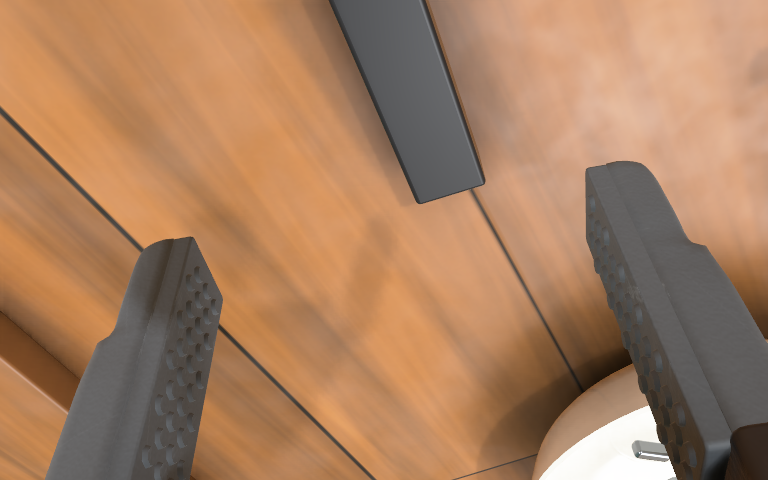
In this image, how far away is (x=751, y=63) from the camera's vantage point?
26.7 cm

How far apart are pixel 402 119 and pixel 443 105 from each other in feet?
0.049

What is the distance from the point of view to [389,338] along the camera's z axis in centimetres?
35.9

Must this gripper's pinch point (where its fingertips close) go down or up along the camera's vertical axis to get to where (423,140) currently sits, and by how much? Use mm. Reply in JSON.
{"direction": "up", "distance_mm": 35}

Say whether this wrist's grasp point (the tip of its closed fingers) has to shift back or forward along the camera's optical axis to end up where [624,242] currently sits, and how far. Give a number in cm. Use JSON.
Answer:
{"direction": "back", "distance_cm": 2.4}

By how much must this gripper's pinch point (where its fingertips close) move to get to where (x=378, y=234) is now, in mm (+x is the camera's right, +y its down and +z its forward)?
(-4, -2, 184)

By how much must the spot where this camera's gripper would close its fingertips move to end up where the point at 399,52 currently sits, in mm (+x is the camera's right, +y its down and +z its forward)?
(3, -60, 101)

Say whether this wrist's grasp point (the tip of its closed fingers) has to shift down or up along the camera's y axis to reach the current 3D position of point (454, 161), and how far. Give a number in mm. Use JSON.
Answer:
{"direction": "up", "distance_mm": 28}

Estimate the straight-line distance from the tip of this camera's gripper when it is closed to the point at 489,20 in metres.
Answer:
0.148

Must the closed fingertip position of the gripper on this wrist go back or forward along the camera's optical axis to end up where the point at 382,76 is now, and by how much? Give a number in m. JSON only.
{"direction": "forward", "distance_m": 0.107}

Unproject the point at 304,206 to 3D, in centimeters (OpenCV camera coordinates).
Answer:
(-3.4, -1.4, 30.3)

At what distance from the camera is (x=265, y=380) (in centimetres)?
37.7

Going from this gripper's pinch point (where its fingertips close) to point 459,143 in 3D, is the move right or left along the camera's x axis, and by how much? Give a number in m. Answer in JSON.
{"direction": "right", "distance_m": 0.026}

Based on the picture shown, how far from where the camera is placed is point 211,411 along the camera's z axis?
1.289 ft

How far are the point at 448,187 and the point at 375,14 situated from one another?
75 millimetres

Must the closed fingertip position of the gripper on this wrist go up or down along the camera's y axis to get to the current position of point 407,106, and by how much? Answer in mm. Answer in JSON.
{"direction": "up", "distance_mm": 45}

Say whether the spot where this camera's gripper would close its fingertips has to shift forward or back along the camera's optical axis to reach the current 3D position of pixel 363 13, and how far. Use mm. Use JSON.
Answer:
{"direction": "forward", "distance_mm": 91}

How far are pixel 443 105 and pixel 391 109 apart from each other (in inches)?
0.70

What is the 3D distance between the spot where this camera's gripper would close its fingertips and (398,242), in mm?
188

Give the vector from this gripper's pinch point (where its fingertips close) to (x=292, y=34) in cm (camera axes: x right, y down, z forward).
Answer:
(-3.4, -7.2, 12.2)
